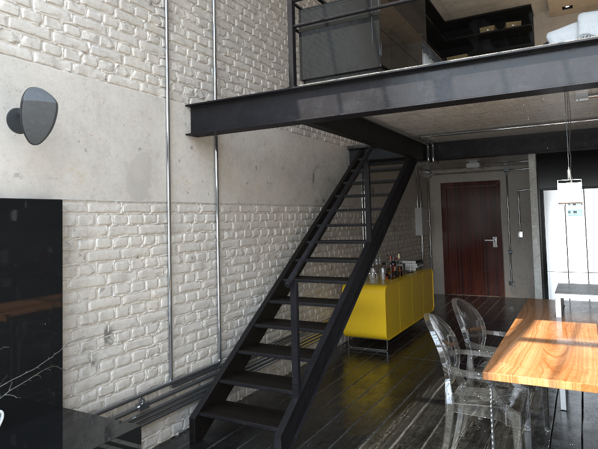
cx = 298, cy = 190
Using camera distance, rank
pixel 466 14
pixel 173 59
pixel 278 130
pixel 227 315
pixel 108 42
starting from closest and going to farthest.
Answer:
pixel 108 42 → pixel 173 59 → pixel 227 315 → pixel 278 130 → pixel 466 14

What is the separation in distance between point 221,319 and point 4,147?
2251 millimetres

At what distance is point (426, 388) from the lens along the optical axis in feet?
15.5

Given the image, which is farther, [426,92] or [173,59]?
[173,59]

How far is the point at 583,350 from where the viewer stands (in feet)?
10.3

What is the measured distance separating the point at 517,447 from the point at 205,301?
95.8 inches

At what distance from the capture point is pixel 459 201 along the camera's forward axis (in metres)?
10.3

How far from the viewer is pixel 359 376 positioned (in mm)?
5123

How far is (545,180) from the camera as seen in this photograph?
22.4 ft

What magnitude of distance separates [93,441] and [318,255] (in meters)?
3.79

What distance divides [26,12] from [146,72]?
3.06ft

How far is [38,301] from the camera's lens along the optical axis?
2.81 meters

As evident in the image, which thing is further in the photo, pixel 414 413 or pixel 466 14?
pixel 466 14

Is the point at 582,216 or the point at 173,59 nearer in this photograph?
the point at 173,59

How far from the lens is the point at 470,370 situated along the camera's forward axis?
3.66m

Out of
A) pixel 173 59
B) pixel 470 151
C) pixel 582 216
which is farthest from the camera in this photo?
pixel 582 216

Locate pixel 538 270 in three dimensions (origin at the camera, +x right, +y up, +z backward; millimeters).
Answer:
(3104, -1039, -6709)

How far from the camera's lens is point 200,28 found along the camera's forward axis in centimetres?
430

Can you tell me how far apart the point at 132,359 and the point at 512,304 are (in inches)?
287

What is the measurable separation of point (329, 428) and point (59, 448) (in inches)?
82.5

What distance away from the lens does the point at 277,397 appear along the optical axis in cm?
459

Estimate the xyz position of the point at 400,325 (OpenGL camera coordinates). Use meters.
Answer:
(1.27, -1.68, -6.47)

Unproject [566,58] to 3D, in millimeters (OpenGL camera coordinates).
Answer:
(1475, 732, -2854)
